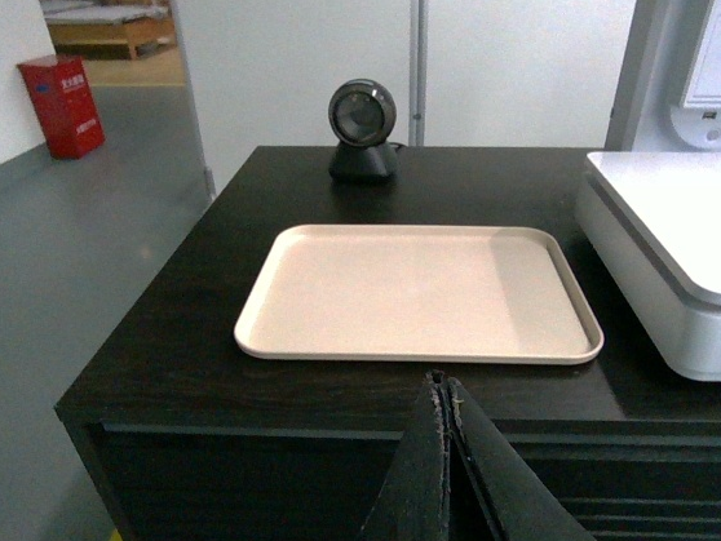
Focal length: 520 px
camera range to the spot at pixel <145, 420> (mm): 390
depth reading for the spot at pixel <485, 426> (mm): 83
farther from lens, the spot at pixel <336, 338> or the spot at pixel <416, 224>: spot at pixel <416, 224>
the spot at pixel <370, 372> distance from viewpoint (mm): 406
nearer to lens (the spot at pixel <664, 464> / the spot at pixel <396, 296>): spot at pixel <664, 464>
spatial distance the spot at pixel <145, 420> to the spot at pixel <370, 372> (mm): 169
